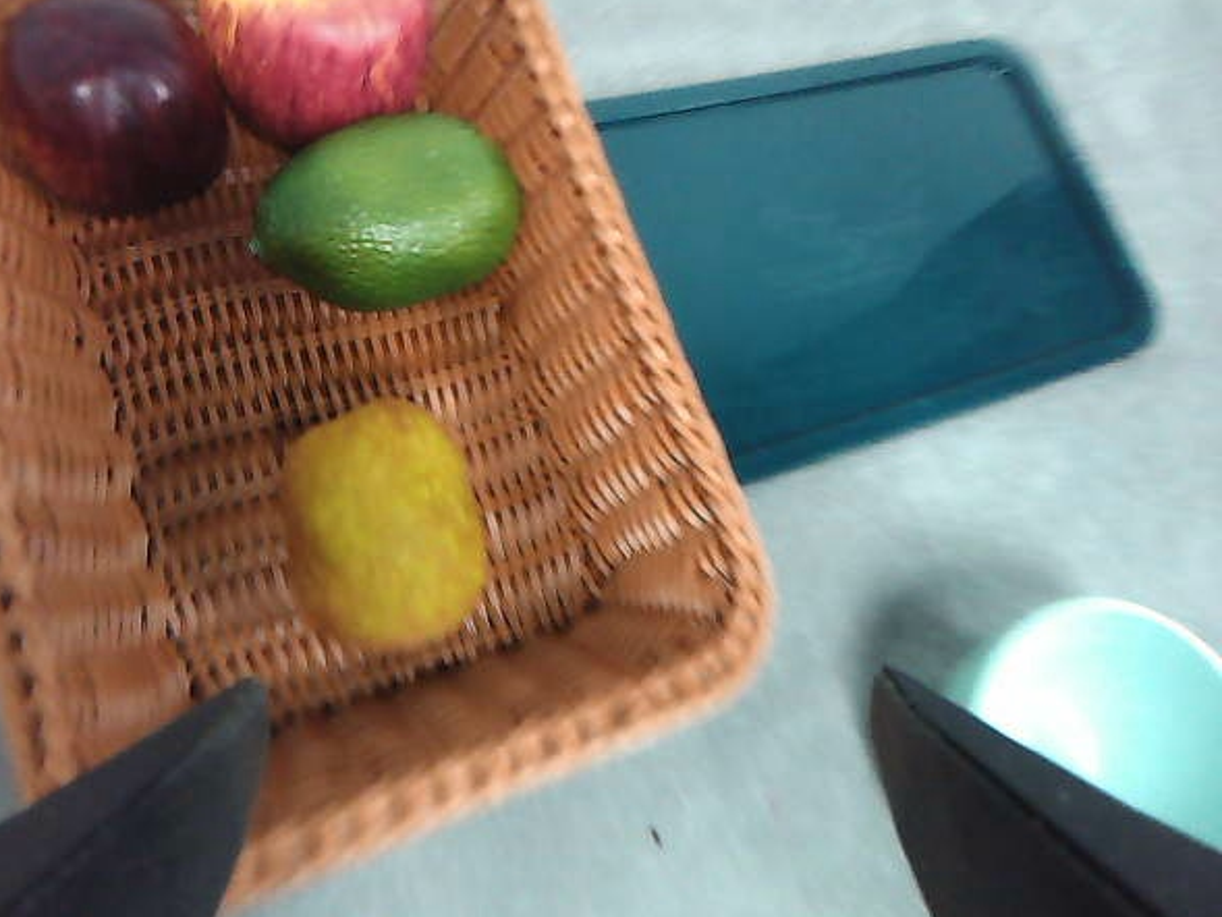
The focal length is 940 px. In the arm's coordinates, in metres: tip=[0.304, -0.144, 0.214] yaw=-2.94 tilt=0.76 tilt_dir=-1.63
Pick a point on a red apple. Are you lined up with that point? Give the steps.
Red apple: pixel (320, 48)
Spot straight below the gripper: (463, 768)
Gap right in the image ≈ -0.051 m
Gap up in the image ≈ 0.197 m
Image right, in the arm's axes = (cos(yaw), sin(yaw)) = (cos(-2.94), sin(-2.94)) = (-0.980, -0.200)
Image up, in the arm's axes = (-sin(yaw), cos(yaw)) = (0.200, -0.980)
Move = gap right · image right + gap up · image up = -0.051 · (-0.980, -0.200) + 0.197 · (0.200, -0.980) = (0.089, -0.183) m
Target = tip + move = (0.304, -0.144) + (0.089, -0.183) = (0.393, -0.327) m
Length of the move = √(0.089² + (-0.183)²) = 0.203 m
Lined up (within 0.02 m)? 0.203 ≥ 0.02, so no
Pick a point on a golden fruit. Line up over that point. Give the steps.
Golden fruit: pixel (382, 519)
Spot straight below the gripper: (463, 768)
Gap right in the image ≈ -0.024 m
Gap up in the image ≈ 0.063 m
Image right, in the arm's axes = (cos(yaw), sin(yaw)) = (cos(-2.94), sin(-2.94)) = (-0.980, -0.200)
Image up, in the arm's axes = (-sin(yaw), cos(yaw)) = (0.200, -0.980)
Move = gap right · image right + gap up · image up = -0.024 · (-0.980, -0.200) + 0.063 · (0.200, -0.980) = (0.036, -0.057) m
Target = tip + move = (0.304, -0.144) + (0.036, -0.057) = (0.340, -0.201) m
Length of the move = √(0.036² + (-0.057)²) = 0.067 m
Already lined up (within 0.02 m)? 0.067 ≥ 0.02, so no
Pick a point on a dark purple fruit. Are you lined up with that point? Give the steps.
Dark purple fruit: pixel (115, 98)
Spot straight below the gripper: (463, 768)
Gap right in the image ≈ -0.104 m
Gap up in the image ≈ 0.174 m
Image right, in the arm's axes = (cos(yaw), sin(yaw)) = (cos(-2.94), sin(-2.94)) = (-0.980, -0.200)
Image up, in the arm's axes = (-sin(yaw), cos(yaw)) = (0.200, -0.980)
Move = gap right · image right + gap up · image up = -0.104 · (-0.980, -0.200) + 0.174 · (0.200, -0.980) = (0.137, -0.150) m
Target = tip + move = (0.304, -0.144) + (0.137, -0.150) = (0.441, -0.294) m
Length of the move = √(0.137² + (-0.150)²) = 0.203 m
Lined up (within 0.02 m)? 0.203 ≥ 0.02, so no
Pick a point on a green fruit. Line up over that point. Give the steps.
Green fruit: pixel (386, 208)
Spot straight below the gripper: (463, 768)
Gap right in the image ≈ -0.029 m
Gap up in the image ≈ 0.157 m
Image right, in the arm's axes = (cos(yaw), sin(yaw)) = (cos(-2.94), sin(-2.94)) = (-0.980, -0.200)
Image up, in the arm's axes = (-sin(yaw), cos(yaw)) = (0.200, -0.980)
Move = gap right · image right + gap up · image up = -0.029 · (-0.980, -0.200) + 0.157 · (0.200, -0.980) = (0.060, -0.148) m
Target = tip + move = (0.304, -0.144) + (0.060, -0.148) = (0.364, -0.292) m
Length of the move = √(0.060² + (-0.148)²) = 0.160 m
Already lined up (within 0.02 m)? 0.160 ≥ 0.02, so no
